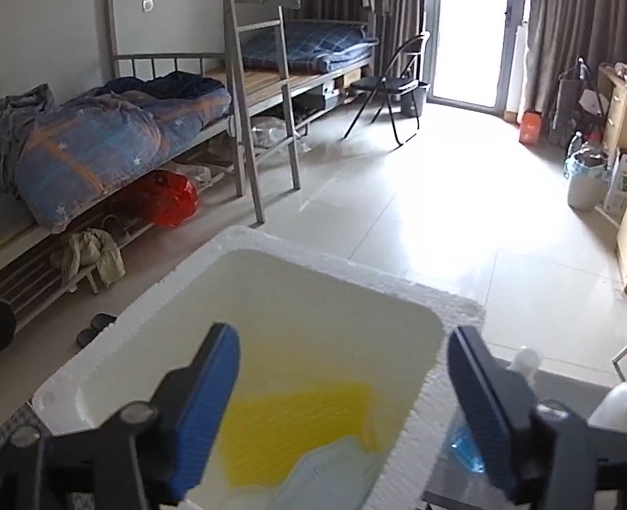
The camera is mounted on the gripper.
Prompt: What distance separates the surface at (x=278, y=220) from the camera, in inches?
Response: Approx. 77.1 in.

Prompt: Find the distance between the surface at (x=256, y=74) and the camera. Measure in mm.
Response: Approx. 2493 mm.

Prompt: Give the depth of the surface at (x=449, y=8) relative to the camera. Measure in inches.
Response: Approx. 116.4 in.

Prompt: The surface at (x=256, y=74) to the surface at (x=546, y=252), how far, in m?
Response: Approx. 2.041 m.

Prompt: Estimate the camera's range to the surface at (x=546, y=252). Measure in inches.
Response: Approx. 68.1 in.

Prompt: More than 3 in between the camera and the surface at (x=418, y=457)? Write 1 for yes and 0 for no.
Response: 1

